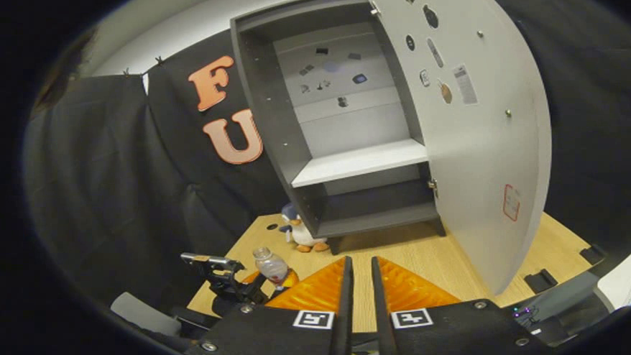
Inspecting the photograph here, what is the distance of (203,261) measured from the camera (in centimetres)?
33.2

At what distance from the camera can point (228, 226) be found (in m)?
1.155

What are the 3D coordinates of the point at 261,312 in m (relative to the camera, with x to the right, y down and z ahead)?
(-0.027, 0.063, 0.071)

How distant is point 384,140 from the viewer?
0.884 m

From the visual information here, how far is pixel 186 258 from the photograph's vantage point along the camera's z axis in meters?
0.329

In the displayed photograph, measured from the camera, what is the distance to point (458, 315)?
5.2 cm

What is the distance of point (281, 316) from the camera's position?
0.069 metres

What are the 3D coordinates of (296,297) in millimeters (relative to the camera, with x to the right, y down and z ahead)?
(-13, 68, 94)

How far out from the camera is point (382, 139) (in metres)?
0.883

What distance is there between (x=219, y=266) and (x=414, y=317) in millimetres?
388

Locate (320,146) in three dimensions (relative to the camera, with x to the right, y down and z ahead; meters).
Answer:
(0.017, -0.146, 0.895)

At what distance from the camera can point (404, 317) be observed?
0.198 feet

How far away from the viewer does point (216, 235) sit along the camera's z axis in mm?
1140
